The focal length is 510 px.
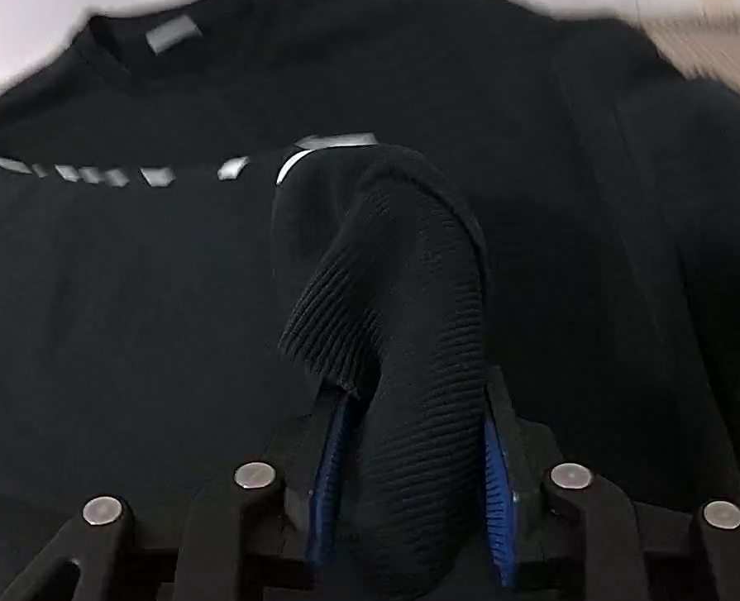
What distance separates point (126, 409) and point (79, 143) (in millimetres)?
231

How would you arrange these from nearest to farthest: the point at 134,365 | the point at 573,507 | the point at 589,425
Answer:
1. the point at 573,507
2. the point at 589,425
3. the point at 134,365

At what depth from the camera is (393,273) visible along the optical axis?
0.355 ft

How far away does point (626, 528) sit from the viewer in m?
0.063

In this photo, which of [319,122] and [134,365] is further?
[319,122]

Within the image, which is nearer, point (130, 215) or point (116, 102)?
point (130, 215)

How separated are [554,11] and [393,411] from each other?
323 millimetres

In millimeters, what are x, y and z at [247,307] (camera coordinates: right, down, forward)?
(-46, 3, 188)

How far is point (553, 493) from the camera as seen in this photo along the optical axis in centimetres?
7.3

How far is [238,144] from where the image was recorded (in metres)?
0.270

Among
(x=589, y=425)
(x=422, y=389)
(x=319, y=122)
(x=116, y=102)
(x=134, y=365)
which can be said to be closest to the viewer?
(x=422, y=389)

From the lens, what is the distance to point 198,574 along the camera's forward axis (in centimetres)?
5.9

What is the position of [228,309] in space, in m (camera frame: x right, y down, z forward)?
(-0.053, 0.004, 0.188)

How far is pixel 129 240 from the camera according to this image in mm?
206

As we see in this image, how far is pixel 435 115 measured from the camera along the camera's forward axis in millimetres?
254

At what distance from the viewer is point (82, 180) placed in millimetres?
265

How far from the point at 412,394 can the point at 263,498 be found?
34 mm

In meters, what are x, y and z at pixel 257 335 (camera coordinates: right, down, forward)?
(-0.040, 0.013, 0.182)

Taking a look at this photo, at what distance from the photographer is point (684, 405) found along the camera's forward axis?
138mm

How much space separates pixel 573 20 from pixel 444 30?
0.268 ft

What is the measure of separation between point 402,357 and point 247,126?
224 millimetres

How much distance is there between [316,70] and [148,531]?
0.284 m

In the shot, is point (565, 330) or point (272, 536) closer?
point (272, 536)
